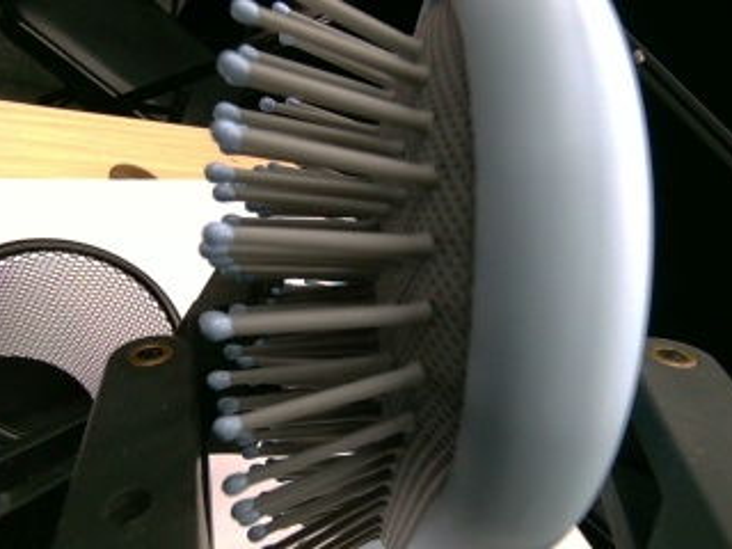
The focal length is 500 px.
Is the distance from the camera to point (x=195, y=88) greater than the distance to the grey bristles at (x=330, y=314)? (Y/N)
Y
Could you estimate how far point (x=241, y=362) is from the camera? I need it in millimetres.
Estimated at 83 mm.
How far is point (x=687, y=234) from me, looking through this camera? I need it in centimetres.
Looks like 77.5 cm.
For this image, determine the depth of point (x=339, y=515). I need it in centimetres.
The depth is 8.7 cm.
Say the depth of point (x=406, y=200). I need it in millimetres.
Roughly 78 mm from the viewpoint.
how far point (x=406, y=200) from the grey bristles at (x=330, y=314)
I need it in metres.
Around 0.022 m, point to point.
